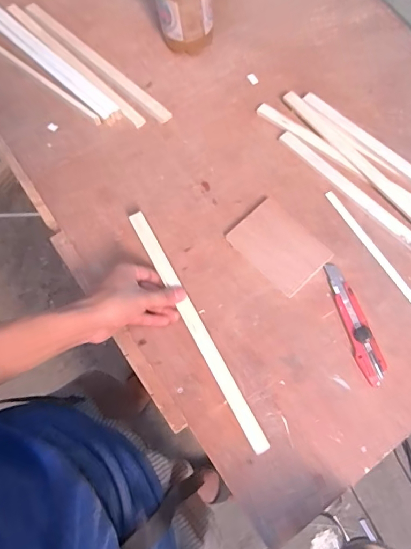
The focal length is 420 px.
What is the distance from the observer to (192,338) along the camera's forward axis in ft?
1.828

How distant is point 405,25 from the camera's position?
0.685 m

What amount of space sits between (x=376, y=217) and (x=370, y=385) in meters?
0.235

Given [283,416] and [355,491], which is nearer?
[283,416]

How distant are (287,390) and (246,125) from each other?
412mm

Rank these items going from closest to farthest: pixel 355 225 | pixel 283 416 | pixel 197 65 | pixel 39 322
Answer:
1. pixel 39 322
2. pixel 283 416
3. pixel 355 225
4. pixel 197 65

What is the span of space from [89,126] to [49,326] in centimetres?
38.1

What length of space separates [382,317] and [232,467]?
10.62 inches

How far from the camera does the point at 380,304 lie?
1.805 feet

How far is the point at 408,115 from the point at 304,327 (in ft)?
1.262

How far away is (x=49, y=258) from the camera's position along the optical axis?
5.403 feet

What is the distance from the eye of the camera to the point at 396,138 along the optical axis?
62.5cm

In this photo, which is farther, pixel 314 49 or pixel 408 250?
pixel 314 49

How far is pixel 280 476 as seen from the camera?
49.8 cm

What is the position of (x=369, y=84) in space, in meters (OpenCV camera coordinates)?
(0.272, -0.313, 0.662)

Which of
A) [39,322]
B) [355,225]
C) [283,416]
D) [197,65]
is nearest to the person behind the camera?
[39,322]

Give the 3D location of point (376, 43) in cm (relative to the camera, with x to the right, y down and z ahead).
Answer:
(29.5, -39.7, 68.6)

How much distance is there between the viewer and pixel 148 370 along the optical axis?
1.863ft

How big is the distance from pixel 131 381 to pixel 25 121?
90.9 cm

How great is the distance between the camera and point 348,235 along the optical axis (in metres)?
0.585

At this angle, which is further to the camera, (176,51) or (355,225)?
(176,51)

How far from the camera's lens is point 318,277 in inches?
22.25

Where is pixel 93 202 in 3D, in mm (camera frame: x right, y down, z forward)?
(-167, -110, 662)
